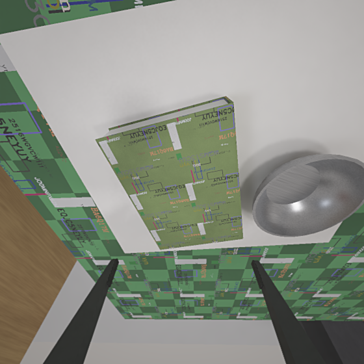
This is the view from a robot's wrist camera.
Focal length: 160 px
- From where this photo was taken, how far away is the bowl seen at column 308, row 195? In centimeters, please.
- Roughly 21.3 centimeters.
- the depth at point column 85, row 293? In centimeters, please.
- It's about 193.2 centimeters away.
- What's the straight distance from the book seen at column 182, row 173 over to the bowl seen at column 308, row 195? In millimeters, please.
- About 174 millimeters, straight-line.
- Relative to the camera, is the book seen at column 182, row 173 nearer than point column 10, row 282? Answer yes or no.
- Yes.
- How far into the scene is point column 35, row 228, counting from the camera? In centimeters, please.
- I'd say 54.2 centimeters.
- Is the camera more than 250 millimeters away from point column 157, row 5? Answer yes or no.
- No.
